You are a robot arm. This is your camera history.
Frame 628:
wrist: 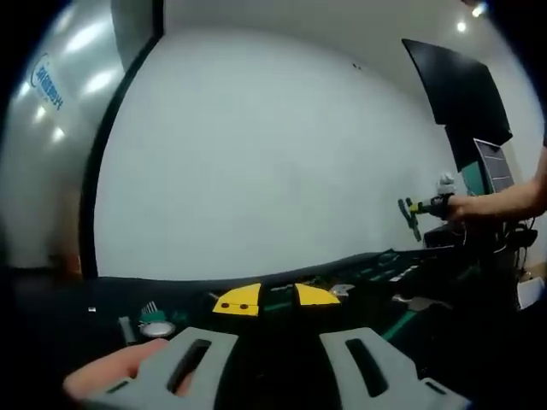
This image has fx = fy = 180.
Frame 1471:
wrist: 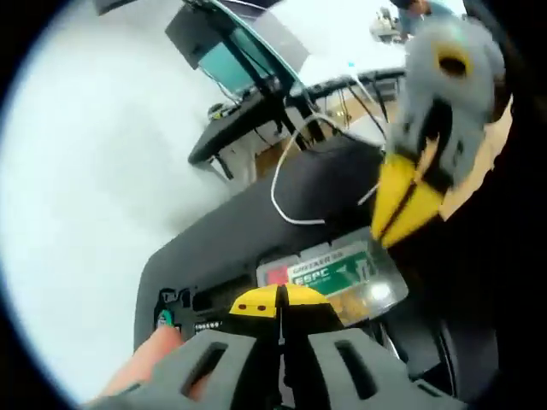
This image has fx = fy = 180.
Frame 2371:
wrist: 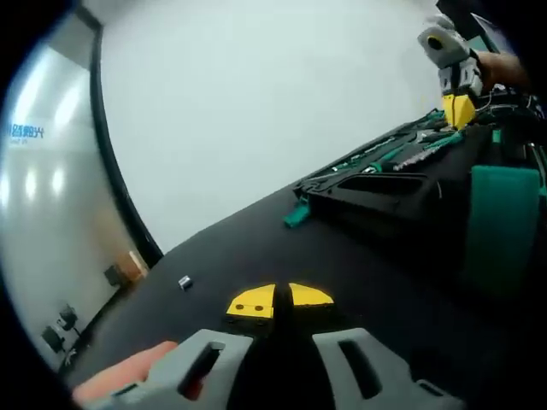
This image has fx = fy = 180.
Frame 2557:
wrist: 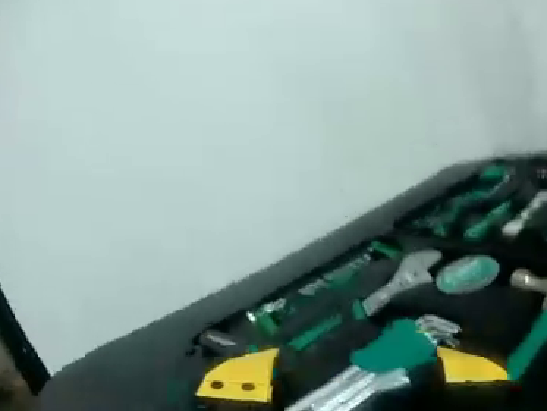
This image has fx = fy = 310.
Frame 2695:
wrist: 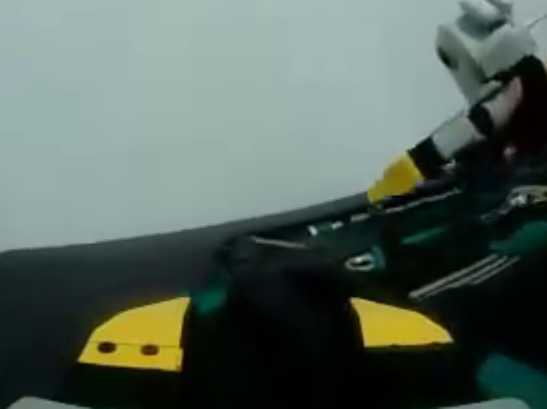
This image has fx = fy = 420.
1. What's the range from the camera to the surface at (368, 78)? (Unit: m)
0.684 m
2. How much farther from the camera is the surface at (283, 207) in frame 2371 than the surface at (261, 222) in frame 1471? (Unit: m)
0.099 m
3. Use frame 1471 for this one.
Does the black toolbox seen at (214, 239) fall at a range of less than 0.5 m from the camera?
Yes
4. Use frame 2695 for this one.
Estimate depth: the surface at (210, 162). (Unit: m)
0.631 m
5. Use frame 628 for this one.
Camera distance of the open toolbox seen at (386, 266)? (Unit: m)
0.350 m
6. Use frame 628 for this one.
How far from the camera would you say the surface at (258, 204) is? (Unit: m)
0.666 m
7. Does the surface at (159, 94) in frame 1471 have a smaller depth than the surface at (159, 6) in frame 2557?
No
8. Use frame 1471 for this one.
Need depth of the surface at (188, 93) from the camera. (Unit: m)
1.235 m
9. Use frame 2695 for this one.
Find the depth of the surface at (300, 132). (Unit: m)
0.664 m
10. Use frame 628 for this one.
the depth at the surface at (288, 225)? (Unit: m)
0.690 m
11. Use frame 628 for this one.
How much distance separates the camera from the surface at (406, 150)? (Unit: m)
1.094 m
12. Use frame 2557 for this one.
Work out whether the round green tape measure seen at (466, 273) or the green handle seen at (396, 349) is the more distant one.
The round green tape measure
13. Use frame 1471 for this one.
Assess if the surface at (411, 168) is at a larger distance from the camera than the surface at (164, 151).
No
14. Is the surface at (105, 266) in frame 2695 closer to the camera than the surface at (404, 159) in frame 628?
Yes
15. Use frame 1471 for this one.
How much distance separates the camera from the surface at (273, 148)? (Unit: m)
1.744 m
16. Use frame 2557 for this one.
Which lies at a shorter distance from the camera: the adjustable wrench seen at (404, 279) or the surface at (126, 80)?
The adjustable wrench seen at (404, 279)
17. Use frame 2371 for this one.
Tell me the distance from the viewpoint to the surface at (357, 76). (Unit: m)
0.571 m
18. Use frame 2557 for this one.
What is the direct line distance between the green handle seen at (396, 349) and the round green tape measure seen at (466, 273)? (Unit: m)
0.092 m
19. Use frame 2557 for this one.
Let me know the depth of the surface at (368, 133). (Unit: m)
0.685 m
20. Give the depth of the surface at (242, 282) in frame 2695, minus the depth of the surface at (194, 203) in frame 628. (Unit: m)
-0.337 m
